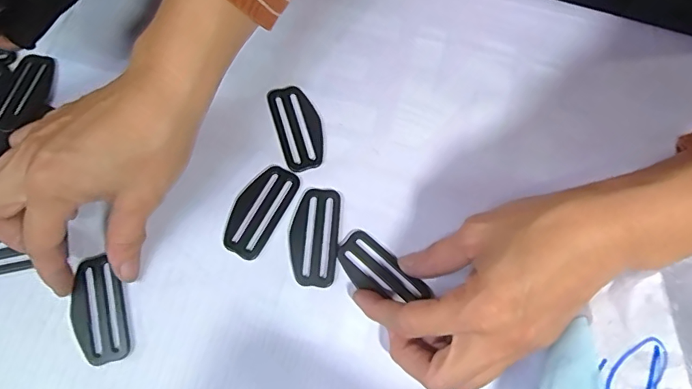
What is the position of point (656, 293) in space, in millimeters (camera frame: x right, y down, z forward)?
(151, 48, 226)

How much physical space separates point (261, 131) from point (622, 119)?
0.247 m

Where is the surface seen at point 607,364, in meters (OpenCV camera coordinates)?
(0.126, 0.082, 0.224)

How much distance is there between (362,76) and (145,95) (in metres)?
0.151

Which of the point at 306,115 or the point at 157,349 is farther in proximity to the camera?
the point at 306,115

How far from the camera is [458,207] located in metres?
0.294

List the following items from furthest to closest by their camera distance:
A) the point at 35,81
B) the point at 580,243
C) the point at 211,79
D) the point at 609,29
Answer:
the point at 609,29 → the point at 35,81 → the point at 211,79 → the point at 580,243

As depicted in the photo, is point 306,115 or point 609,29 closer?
point 306,115

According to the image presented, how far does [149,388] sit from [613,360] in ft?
0.782

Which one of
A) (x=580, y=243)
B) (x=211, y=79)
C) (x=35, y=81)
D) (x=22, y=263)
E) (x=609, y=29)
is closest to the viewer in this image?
(x=580, y=243)

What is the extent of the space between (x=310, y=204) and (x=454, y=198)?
9.1cm

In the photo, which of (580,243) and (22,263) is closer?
(580,243)

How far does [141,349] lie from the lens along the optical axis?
257 millimetres

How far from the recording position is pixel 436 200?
0.964 feet

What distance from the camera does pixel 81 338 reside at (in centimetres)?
25.8

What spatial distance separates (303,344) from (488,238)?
0.120m

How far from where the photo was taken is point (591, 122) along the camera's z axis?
321 mm

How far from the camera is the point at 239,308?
0.877 ft

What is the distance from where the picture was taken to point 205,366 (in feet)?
0.839

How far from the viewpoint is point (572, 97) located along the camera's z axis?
1.067ft

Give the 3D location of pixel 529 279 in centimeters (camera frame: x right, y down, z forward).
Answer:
(8.2, 3.8, 20.6)

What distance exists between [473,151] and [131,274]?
223 mm

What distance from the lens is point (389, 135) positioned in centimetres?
30.7
